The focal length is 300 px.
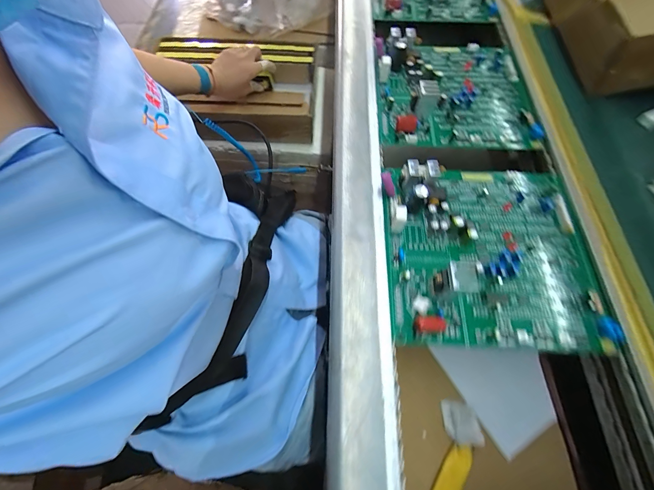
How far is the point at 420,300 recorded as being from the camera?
0.248m

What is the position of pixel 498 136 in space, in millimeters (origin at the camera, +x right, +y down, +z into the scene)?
(193, -122, 331)

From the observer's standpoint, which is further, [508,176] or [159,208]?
[508,176]

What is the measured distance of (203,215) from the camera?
0.751 feet

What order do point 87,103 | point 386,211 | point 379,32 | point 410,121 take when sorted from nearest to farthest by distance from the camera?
point 87,103 → point 386,211 → point 410,121 → point 379,32

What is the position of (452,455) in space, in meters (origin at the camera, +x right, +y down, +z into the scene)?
(0.121, 0.204, 0.286)

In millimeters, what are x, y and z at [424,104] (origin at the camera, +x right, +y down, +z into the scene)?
(111, -159, 334)

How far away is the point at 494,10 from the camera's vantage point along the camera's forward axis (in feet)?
1.457

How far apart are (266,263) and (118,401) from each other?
19.2 cm

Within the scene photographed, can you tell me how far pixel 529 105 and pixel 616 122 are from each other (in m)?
0.100

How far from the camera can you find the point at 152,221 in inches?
7.33

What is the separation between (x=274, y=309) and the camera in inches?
13.67

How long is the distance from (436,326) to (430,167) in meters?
0.147

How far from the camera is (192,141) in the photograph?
0.234 meters

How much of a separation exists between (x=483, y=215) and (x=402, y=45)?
0.774ft

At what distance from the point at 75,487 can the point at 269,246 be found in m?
0.846

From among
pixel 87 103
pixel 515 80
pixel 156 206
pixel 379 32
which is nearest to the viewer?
pixel 87 103

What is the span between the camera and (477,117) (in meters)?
0.349

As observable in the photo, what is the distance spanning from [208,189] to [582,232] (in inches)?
13.60

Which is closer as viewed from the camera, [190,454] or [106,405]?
[106,405]

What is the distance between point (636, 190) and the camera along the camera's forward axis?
0.298m

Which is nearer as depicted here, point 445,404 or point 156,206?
point 156,206

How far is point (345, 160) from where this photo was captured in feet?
1.011
